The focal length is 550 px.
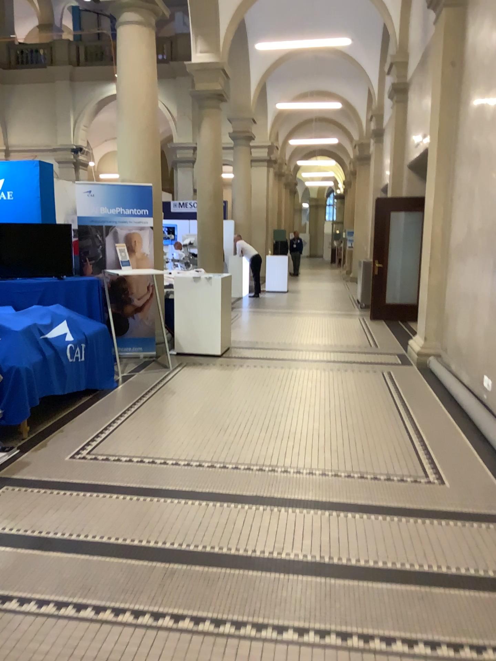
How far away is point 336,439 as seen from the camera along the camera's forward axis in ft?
13.4

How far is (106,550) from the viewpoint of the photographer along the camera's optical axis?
8.48 feet

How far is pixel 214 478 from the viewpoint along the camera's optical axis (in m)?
3.39

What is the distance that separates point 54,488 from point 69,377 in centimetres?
142

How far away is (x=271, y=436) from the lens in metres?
4.12

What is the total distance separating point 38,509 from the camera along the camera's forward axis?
2.95 m

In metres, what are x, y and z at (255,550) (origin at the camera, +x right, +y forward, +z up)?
(0.04, 2.62, -1.09)

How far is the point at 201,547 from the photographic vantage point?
2.64 meters

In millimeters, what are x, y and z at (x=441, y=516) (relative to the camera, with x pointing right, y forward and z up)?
(1054, 2963, -1046)

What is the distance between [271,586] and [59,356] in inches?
106

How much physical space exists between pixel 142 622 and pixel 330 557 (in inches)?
36.2

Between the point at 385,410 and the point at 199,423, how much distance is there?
1.61 metres

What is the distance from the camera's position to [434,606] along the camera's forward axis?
2221mm

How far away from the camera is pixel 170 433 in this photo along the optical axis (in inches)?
163

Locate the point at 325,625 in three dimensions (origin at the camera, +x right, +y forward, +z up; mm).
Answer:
(301, 2100, -1158)

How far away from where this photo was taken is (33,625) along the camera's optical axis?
2.07 m

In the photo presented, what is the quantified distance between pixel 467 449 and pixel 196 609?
2525 mm
